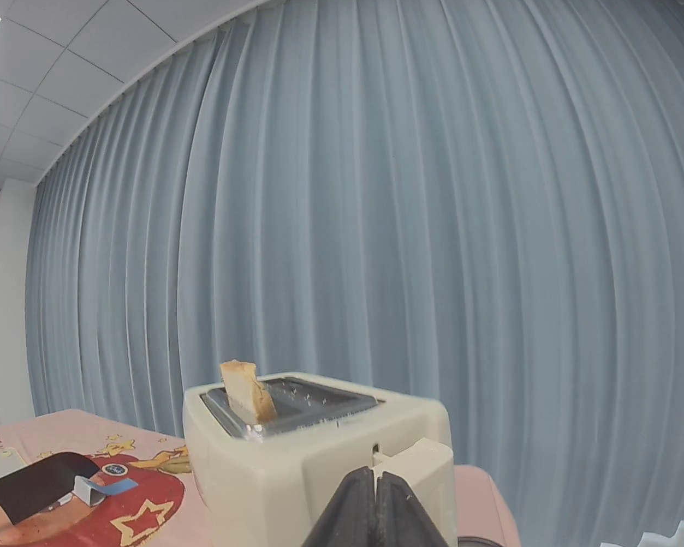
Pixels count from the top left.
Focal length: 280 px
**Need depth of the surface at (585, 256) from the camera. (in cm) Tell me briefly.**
About 69.4 cm from the camera.

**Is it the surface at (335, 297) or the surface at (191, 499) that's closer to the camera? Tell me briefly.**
The surface at (191, 499) sits closer.

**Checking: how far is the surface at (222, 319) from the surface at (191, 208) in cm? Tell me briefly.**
roughly 53.4 cm

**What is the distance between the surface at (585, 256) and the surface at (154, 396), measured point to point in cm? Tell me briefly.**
They're about 183.9 cm apart.

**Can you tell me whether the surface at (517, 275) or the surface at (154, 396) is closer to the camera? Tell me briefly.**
The surface at (517, 275) is closer.

